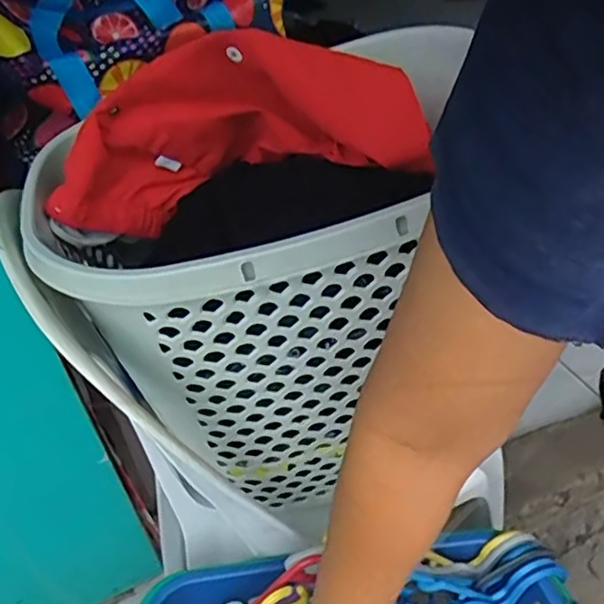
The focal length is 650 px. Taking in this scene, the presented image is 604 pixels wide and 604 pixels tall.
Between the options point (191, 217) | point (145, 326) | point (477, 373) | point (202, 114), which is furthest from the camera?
point (191, 217)

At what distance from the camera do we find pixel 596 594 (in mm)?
1061

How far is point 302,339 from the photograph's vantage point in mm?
539

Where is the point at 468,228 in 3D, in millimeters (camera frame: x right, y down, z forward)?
(66, -29, 258)

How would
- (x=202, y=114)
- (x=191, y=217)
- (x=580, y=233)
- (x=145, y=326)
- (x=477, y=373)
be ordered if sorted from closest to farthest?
1. (x=580, y=233)
2. (x=477, y=373)
3. (x=145, y=326)
4. (x=202, y=114)
5. (x=191, y=217)

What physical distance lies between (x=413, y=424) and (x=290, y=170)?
1.280 feet

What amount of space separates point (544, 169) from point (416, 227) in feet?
0.819

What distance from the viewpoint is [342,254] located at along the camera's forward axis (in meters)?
0.477

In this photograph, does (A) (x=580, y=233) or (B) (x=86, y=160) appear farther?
(B) (x=86, y=160)

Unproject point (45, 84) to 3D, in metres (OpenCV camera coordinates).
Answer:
(-0.269, -0.229, 0.680)

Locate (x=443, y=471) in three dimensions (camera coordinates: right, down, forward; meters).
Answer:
(0.077, 0.091, 0.350)

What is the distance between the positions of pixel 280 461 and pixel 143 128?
1.132ft

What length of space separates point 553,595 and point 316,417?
29.7cm

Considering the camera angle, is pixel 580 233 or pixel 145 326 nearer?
pixel 580 233

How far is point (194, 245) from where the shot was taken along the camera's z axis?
2.109 ft

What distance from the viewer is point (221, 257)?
454mm

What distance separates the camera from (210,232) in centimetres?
64.5

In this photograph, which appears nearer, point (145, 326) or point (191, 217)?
point (145, 326)

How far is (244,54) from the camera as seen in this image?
1.775 feet

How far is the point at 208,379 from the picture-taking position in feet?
1.817

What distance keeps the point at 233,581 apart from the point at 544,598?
0.322 m

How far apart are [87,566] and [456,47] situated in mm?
964

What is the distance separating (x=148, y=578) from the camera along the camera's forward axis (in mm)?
1123
